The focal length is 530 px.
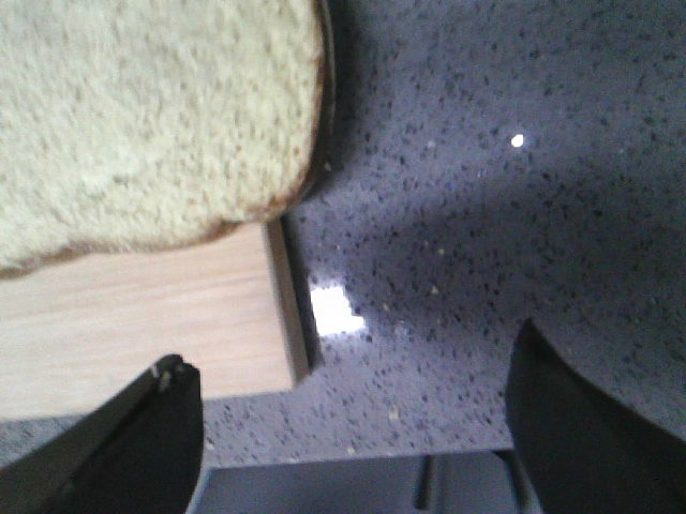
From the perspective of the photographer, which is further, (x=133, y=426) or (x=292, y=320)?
(x=292, y=320)

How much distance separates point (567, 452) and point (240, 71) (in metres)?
0.135

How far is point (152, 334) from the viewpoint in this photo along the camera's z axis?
201mm

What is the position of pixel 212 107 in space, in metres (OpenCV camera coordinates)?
(-0.040, -0.043, 0.167)

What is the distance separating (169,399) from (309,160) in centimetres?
8.8

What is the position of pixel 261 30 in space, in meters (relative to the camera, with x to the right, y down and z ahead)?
(-0.024, -0.065, 0.162)

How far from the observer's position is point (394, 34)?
18.6cm

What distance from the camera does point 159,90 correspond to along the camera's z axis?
0.563 feet

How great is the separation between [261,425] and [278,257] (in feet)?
0.235

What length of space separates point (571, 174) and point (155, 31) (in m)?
0.143

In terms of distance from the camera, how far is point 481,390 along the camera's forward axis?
0.189 meters

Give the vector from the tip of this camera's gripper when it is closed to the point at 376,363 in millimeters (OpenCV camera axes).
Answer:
(11, 12, 81)

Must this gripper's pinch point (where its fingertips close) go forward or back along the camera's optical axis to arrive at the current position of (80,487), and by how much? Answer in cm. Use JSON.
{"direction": "back", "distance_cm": 4.7}

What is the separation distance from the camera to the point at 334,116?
193mm

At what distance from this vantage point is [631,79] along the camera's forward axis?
0.169 meters

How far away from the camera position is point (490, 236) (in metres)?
0.183

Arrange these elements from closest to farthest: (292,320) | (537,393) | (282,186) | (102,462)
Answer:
(102,462) < (537,393) < (282,186) < (292,320)

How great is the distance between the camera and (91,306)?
20.7 cm

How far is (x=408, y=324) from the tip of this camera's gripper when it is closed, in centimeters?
8.0

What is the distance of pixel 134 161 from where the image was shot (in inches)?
6.98

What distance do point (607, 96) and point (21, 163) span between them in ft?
0.653

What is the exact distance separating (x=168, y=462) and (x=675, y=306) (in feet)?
0.521

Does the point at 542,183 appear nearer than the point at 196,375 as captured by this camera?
No

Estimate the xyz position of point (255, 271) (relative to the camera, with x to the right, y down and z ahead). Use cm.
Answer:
(-3.0, 1.0, 18.8)

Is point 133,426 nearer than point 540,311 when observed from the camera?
Yes

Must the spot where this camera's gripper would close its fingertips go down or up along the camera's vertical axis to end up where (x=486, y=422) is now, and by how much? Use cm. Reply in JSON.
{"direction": "down", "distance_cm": 3.1}

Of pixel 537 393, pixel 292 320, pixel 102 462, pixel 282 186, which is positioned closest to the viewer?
pixel 102 462
